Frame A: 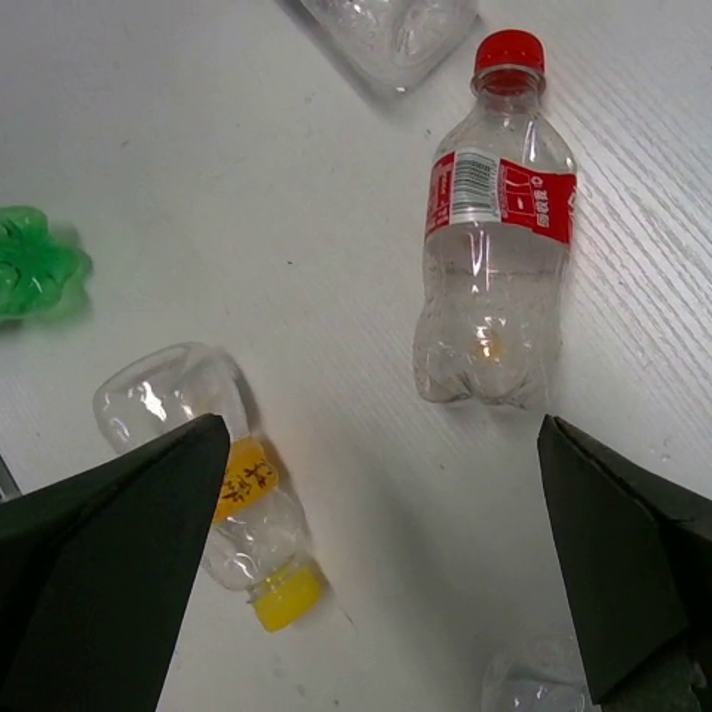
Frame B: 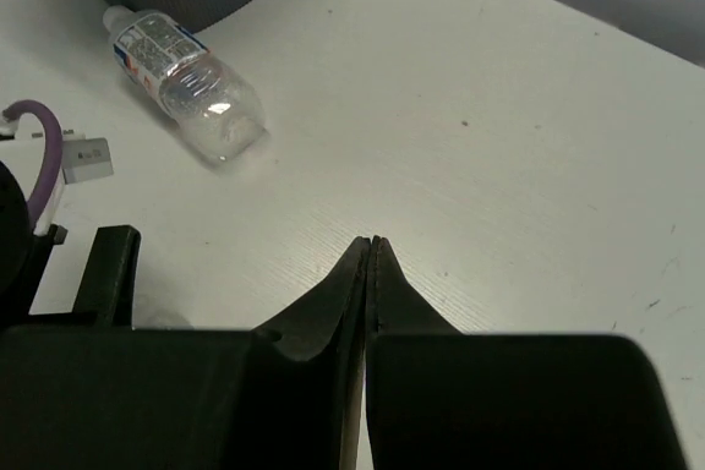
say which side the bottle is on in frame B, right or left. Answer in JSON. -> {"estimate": "left"}
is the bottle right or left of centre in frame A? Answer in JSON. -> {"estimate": "right"}
